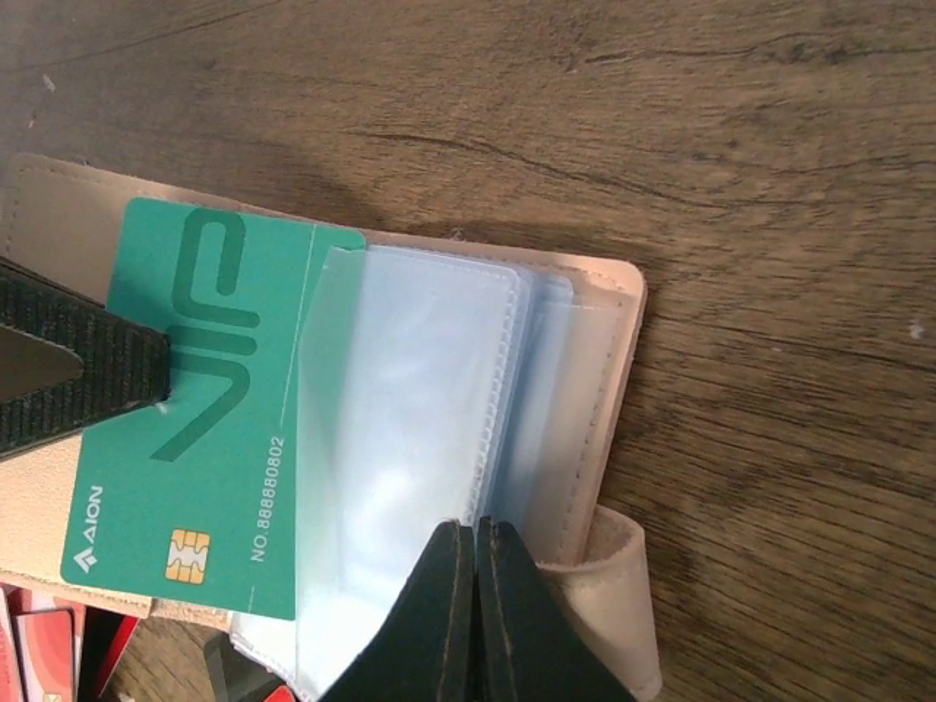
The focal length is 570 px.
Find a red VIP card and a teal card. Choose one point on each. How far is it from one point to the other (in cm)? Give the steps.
Red VIP card: pixel (44, 632), depth ~ 17.4 cm
Teal card: pixel (183, 515), depth ~ 12.0 cm
Difference in the image plane ~ 8.7 cm
Depth difference = 17.4 - 12.0 = 5.4 cm
Distance = sqrt(difference in the image plane**2 + depth difference**2) = sqrt(8.7**2 + 5.4**2) = 10.2 cm
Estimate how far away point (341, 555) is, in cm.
11.2
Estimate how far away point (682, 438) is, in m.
0.091
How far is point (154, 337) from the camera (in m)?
0.117
